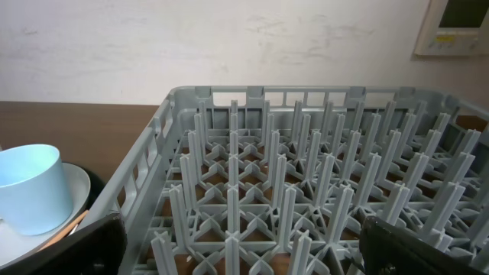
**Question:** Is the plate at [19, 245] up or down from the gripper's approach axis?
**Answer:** down

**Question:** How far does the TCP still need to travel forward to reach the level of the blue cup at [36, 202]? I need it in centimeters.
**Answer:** 13.0 centimeters

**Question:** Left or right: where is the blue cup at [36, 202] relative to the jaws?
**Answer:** left

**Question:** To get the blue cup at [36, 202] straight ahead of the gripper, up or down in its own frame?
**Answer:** down

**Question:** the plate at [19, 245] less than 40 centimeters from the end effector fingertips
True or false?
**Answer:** true

